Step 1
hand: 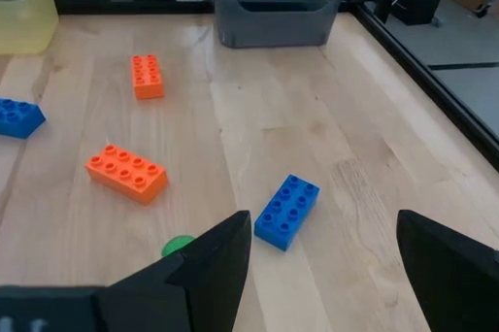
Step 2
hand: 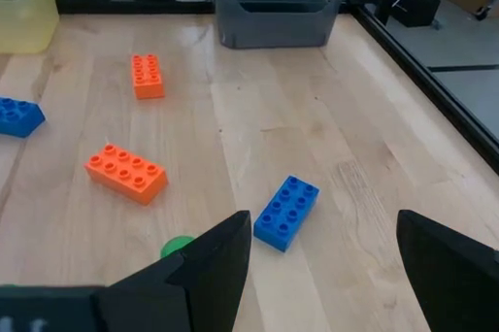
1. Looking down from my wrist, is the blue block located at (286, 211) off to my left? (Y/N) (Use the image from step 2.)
Y
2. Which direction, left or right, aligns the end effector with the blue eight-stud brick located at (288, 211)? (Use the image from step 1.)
left
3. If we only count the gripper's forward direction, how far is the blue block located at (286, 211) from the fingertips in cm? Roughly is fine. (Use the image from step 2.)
14 centimetres
